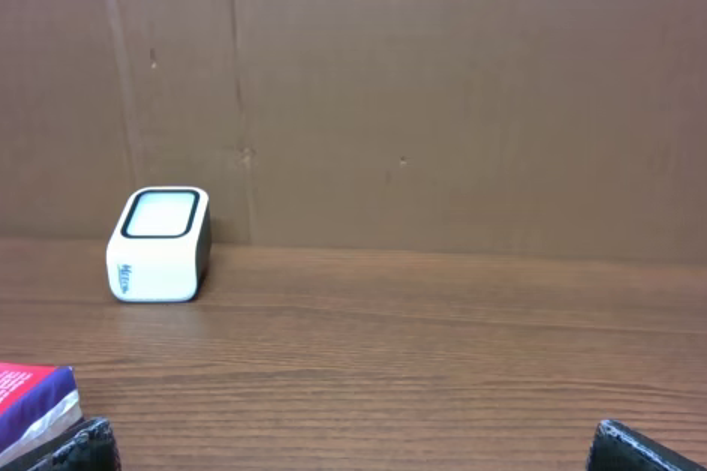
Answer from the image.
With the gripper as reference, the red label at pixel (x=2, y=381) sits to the left.
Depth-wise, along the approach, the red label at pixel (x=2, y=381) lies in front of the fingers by 7 inches.
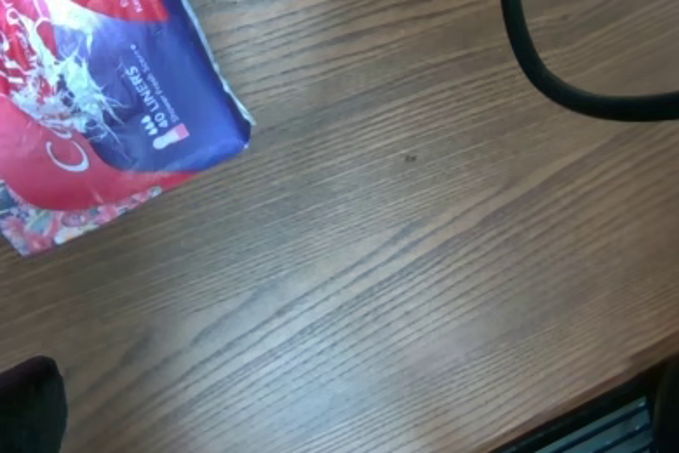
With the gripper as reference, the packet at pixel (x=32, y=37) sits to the left.
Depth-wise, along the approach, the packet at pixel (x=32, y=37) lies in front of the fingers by 6 inches.
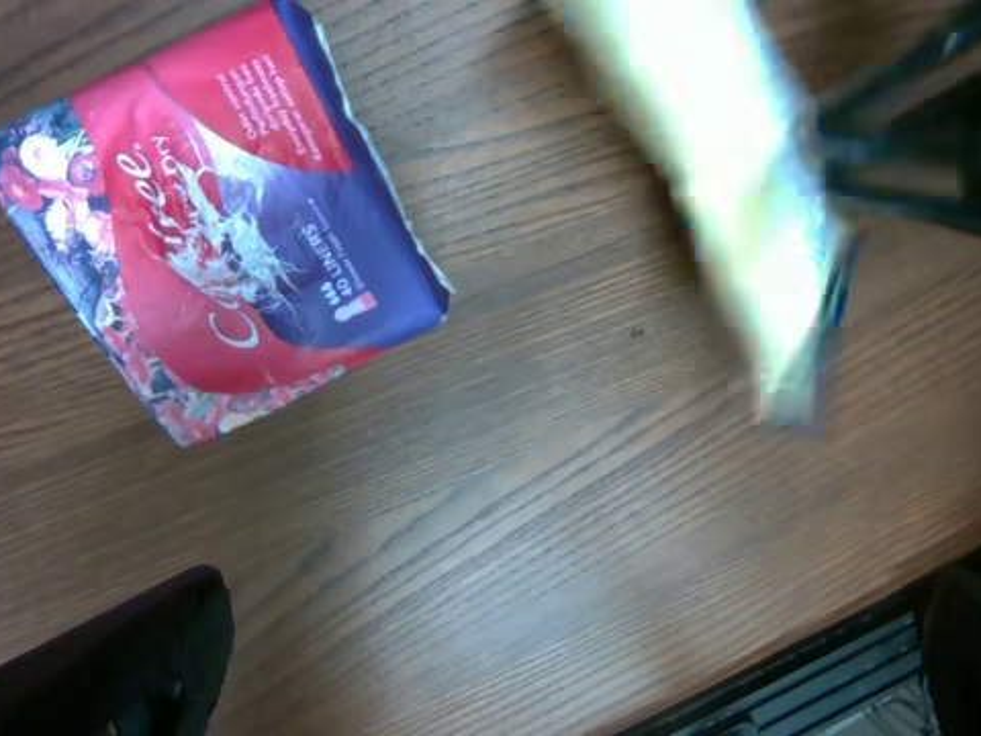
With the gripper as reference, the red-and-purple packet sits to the left.
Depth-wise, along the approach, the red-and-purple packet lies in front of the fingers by 6 inches.
